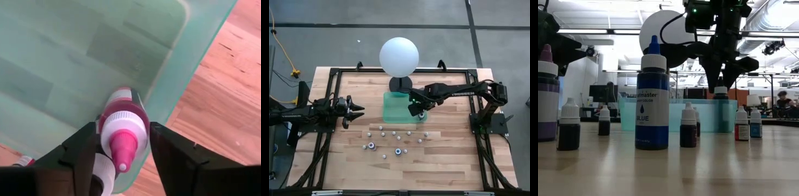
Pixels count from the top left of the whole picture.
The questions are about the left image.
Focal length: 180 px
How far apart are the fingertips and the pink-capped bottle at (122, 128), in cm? about 0.6 cm
